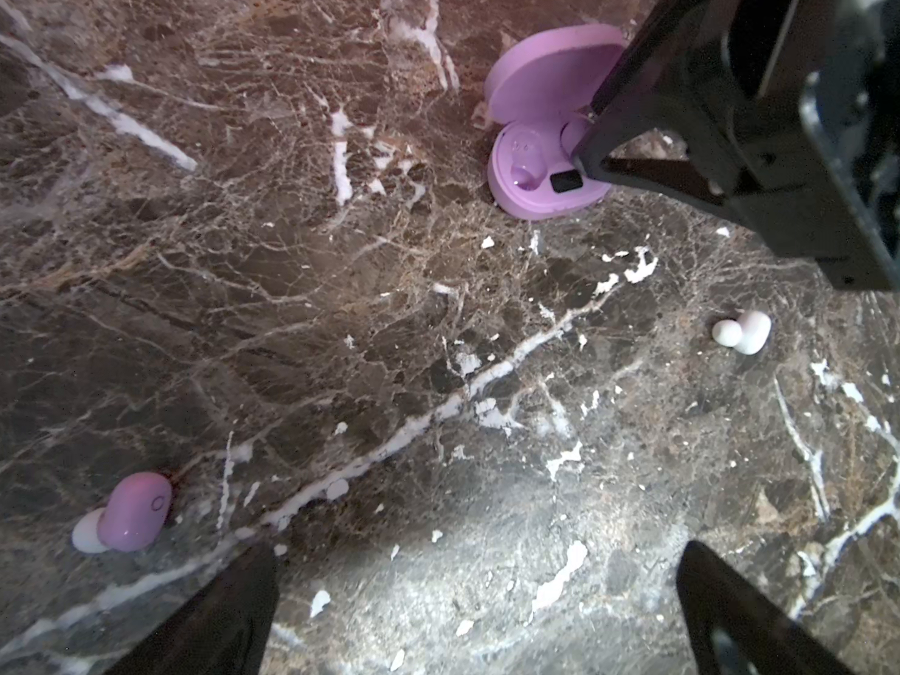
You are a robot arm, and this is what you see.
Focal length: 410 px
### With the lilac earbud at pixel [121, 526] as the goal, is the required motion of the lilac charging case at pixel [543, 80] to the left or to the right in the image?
Left.

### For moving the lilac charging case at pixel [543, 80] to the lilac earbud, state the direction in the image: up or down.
Down.

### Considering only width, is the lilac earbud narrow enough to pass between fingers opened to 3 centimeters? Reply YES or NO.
YES.

